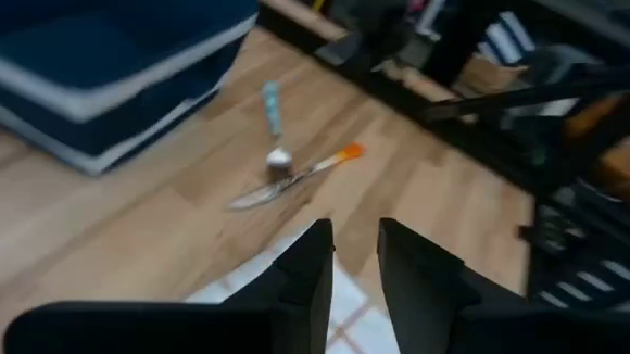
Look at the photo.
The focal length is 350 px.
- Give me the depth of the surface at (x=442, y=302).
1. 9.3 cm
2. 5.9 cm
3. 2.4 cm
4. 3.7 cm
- 2
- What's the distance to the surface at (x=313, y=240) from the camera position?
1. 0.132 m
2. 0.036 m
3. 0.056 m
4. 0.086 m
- 4
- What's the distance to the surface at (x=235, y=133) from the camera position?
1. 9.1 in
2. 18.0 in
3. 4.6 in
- 2
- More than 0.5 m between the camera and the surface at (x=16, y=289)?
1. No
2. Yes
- 1
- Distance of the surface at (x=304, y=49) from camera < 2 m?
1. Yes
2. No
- 1
